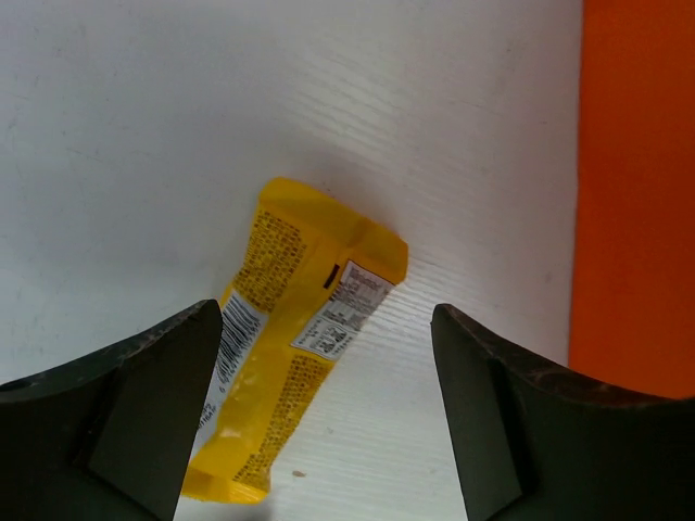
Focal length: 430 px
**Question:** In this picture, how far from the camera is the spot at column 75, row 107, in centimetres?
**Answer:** Roughly 14.6 cm from the viewpoint.

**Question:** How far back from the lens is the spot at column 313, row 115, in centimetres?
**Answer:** Its depth is about 15.8 cm.

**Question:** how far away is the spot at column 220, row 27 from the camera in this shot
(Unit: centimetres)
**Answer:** Its depth is about 14.4 cm.

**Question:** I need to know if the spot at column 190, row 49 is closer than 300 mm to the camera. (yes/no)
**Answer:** Yes

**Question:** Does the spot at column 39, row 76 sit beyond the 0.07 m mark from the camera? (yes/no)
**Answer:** Yes

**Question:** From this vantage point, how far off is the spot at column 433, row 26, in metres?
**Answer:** That's 0.153 m.

